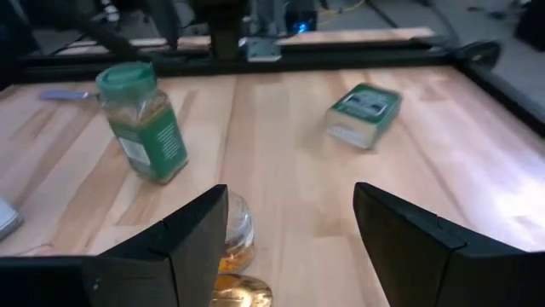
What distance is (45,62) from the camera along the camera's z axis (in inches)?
18.61

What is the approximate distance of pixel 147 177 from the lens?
267mm

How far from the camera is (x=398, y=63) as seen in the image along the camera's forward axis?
1.453ft

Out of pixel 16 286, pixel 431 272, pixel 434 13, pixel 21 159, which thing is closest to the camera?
pixel 16 286

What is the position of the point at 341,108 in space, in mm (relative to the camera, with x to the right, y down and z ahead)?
(78, -48, 308)

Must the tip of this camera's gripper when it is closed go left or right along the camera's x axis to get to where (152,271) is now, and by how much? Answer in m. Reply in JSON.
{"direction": "left", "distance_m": 0.033}

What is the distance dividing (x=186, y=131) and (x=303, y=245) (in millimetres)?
200

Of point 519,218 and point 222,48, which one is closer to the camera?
point 519,218

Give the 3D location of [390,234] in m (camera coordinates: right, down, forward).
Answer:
(0.036, 0.025, 0.084)

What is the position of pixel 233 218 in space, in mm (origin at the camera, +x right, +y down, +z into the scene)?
(-24, 42, 174)

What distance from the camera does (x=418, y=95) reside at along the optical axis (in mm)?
381

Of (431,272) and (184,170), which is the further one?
(184,170)

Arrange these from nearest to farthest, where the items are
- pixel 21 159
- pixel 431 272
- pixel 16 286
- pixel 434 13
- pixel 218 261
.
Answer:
pixel 16 286
pixel 431 272
pixel 218 261
pixel 21 159
pixel 434 13

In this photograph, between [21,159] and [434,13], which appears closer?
[21,159]

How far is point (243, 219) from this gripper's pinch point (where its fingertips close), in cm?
7.9

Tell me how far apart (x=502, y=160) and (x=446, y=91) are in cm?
14.0

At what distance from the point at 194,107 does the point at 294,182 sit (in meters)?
0.19

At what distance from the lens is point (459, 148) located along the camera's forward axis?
296 mm

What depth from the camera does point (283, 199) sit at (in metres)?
0.25

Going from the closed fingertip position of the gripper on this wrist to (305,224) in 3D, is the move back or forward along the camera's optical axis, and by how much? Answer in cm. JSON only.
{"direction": "forward", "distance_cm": 12.3}

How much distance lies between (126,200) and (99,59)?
33.5cm

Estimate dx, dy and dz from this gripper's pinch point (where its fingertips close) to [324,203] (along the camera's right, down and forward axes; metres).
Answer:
(0.037, 0.027, 0.140)

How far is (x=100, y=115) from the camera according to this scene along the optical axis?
0.37 metres

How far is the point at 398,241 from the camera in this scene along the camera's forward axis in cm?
8.3

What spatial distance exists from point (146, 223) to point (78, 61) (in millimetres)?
392

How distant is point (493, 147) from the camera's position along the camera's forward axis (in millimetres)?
296

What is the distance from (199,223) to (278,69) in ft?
1.31
